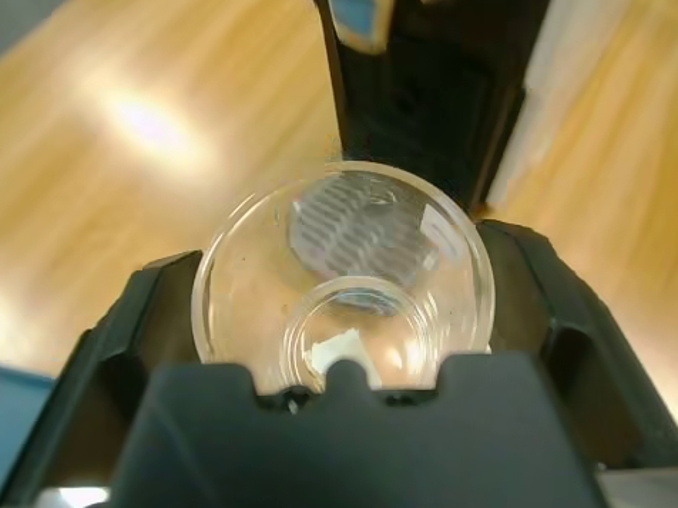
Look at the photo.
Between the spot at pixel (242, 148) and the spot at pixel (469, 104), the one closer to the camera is the spot at pixel (469, 104).
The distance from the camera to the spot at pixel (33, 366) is 24cm.
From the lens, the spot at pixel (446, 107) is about 18cm away.
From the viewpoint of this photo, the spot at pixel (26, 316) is 26cm away.
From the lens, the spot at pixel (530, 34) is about 13cm away.
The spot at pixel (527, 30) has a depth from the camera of 13cm.
